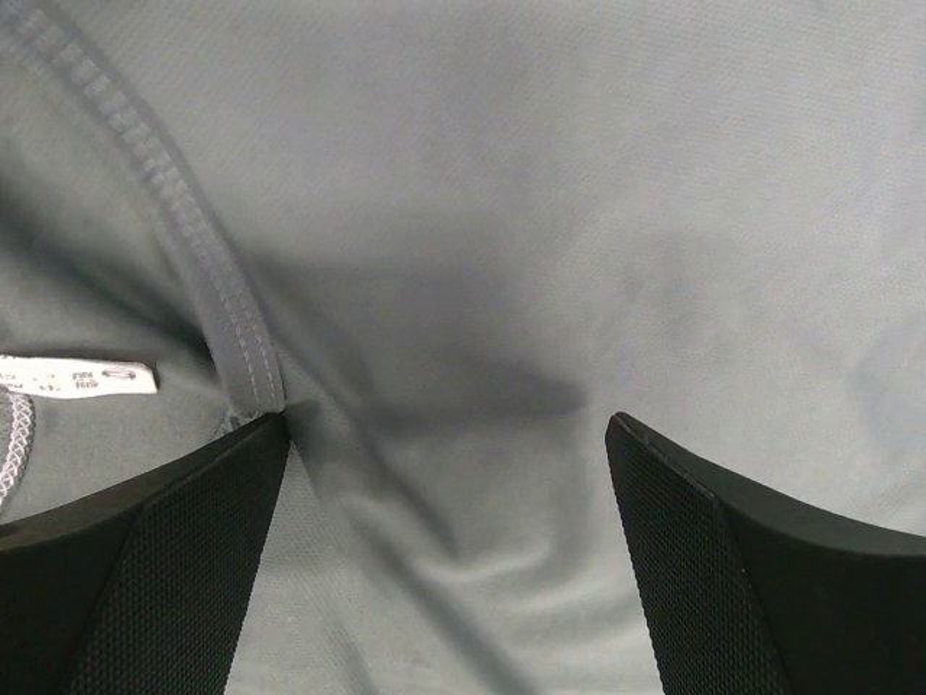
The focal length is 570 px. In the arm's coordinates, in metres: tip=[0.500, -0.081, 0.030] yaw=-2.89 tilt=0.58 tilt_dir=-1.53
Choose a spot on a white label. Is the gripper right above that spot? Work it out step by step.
White label: at (68, 380)
Spot straight below the gripper: (439, 413)
Gap right in the image ≈ -0.092 m
Gap up in the image ≈ 0.015 m
Image right, in the arm's axes = (cos(yaw), sin(yaw)) = (cos(-2.89), sin(-2.89)) = (-0.969, -0.249)
Image up, in the arm's axes = (-sin(yaw), cos(yaw)) = (0.249, -0.969)
Move = gap right × image right + gap up × image up = -0.092 × (-0.969, -0.249) + 0.015 × (0.249, -0.969) = (0.093, 0.008) m
Target = tip + move = (0.500, -0.081) + (0.093, 0.008) = (0.593, -0.073) m
Length of the move = √(0.093² + 0.008²) = 0.093 m
Lined up (within 0.02 m)? 0.093 ≥ 0.02, so no
